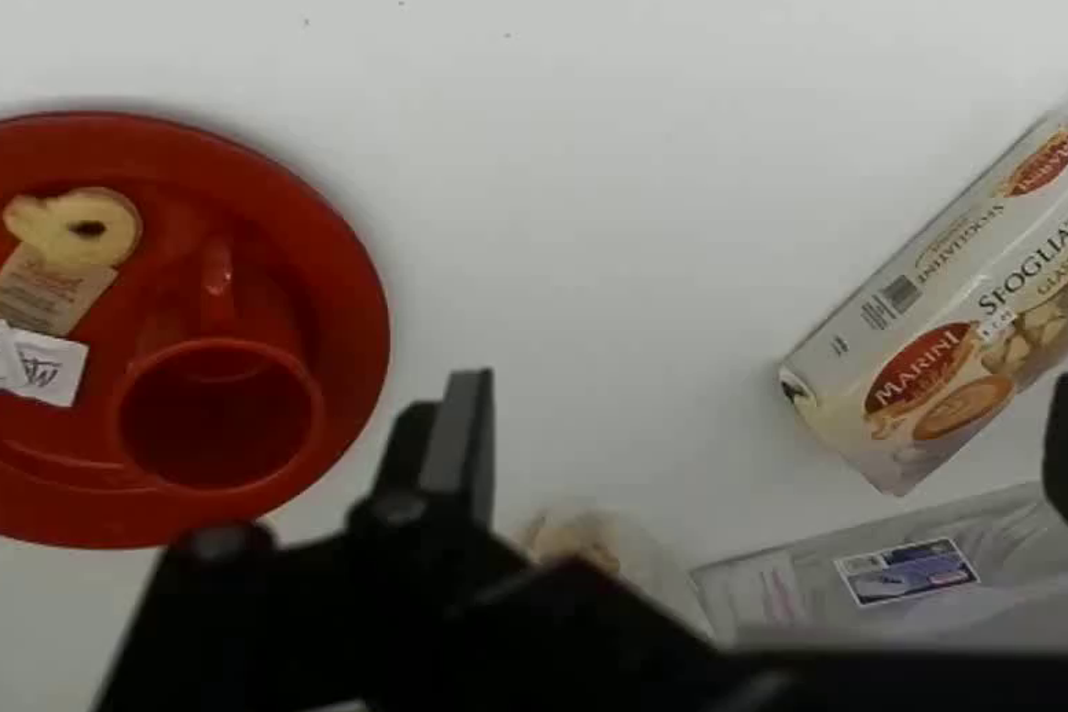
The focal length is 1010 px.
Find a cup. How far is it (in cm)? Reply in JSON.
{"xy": [213, 421], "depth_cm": 50.7}
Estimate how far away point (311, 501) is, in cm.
58.9
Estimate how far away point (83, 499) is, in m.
0.534
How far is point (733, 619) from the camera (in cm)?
68.3
